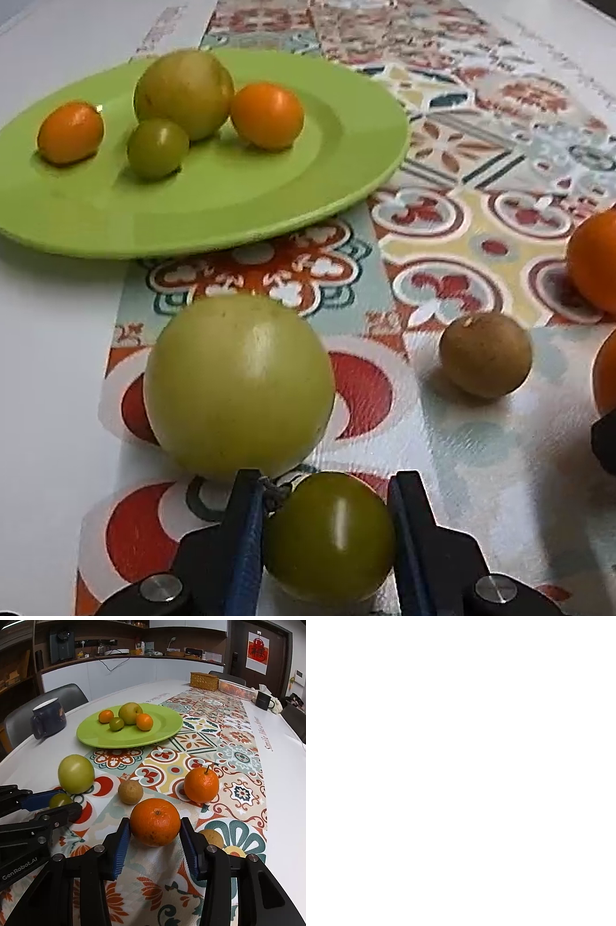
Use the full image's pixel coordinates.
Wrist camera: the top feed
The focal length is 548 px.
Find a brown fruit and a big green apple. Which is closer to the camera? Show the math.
Brown fruit: pixel (485, 356), depth ≈ 15.2 cm
Big green apple: pixel (238, 395), depth ≈ 11.9 cm
Depths: 11.9 < 15.2
Closer to the camera: big green apple
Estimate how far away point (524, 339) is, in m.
0.156
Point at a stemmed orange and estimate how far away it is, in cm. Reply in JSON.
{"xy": [614, 263], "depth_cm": 17.8}
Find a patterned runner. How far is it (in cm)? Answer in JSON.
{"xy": [476, 207], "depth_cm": 23.9}
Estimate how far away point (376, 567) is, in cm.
10.6
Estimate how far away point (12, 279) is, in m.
0.197
